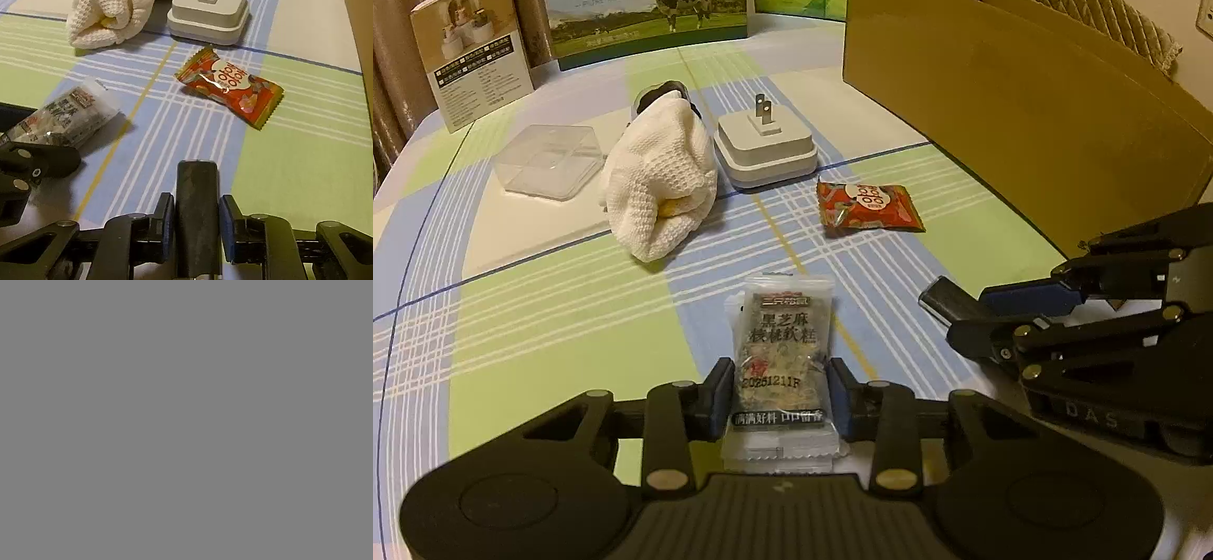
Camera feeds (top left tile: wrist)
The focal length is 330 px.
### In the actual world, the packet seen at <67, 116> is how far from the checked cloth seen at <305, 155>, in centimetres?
14.9 centimetres

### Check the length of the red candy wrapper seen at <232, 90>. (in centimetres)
7.0 centimetres

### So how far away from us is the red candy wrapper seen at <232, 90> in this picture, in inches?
8.5 inches

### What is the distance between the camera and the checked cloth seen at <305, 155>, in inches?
7.8 inches

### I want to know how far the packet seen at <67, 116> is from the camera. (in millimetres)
185 millimetres

